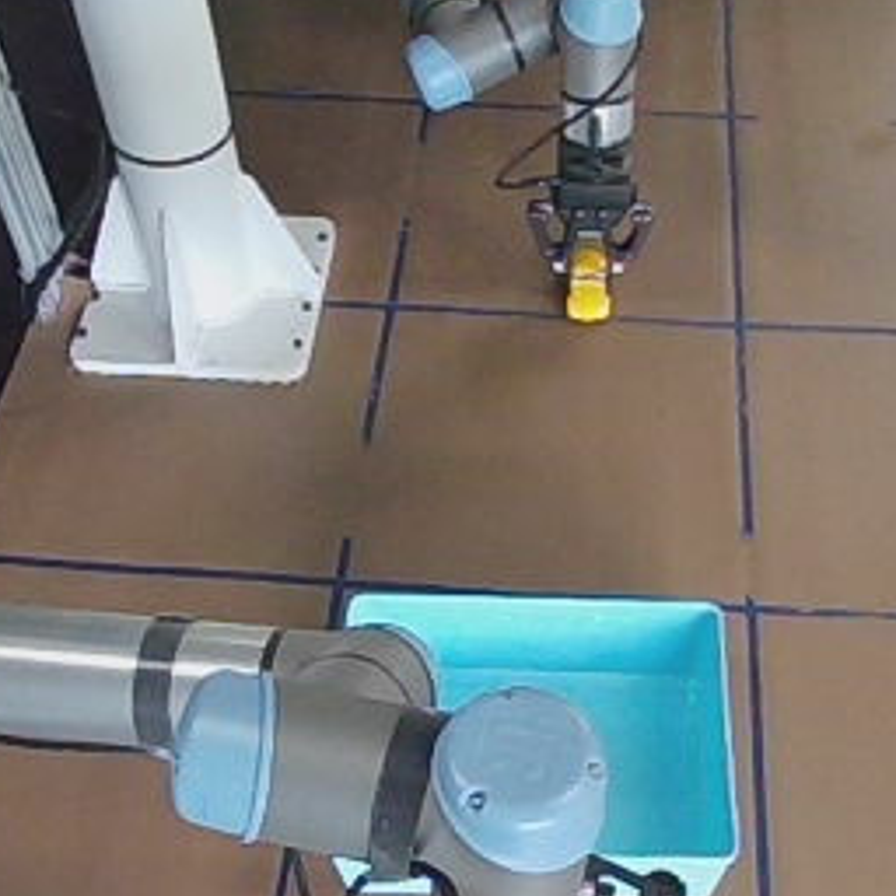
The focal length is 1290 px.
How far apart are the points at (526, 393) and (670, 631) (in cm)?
38.5
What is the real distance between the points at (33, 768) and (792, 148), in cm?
119.0
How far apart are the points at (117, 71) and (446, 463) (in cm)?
48.0
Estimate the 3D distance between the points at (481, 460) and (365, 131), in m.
0.597
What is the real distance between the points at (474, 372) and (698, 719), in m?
0.495
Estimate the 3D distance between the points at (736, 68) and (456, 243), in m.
0.527
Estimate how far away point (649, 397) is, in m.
1.397
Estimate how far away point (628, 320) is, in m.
1.468
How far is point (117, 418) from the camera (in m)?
1.385
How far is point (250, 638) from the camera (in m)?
0.712
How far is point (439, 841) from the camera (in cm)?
56.6
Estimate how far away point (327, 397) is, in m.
1.399
